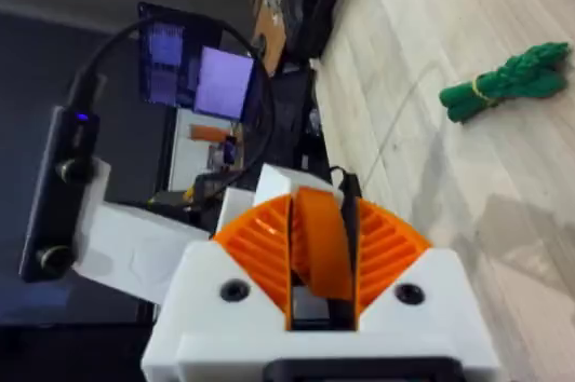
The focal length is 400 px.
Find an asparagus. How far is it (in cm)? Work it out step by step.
Pixel: (503, 78)
Edges: (447, 116), (567, 58)
Size in the image = sqrt((567 - 447)^2 + (116 - 58)^2) = 133 px
Real size: about 9.0 cm
Distance = focal length * real size / size in the image = 400 * 9.0 / 133 = 27.1 cm
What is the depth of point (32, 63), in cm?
221.6
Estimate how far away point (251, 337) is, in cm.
9.4
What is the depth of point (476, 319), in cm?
10.5
